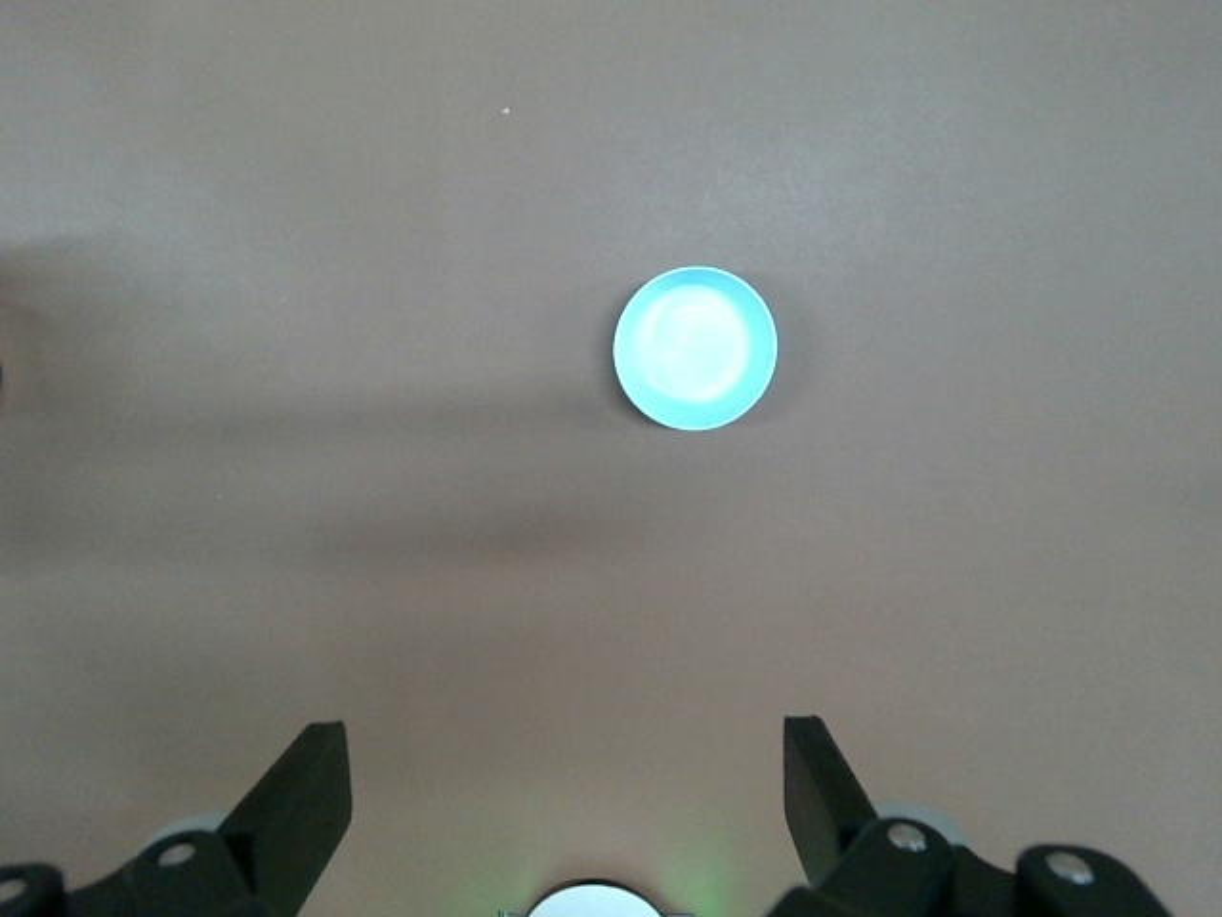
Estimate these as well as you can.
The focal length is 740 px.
How wide should I open the fingers to get around the blue bowl near (694, 352) (millimeters)?
=> It's about 125 millimetres across.
how far away is the blue bowl near (694, 352) from the camera in this shot
Answer in millimeters.
=> I'd estimate 584 millimetres.
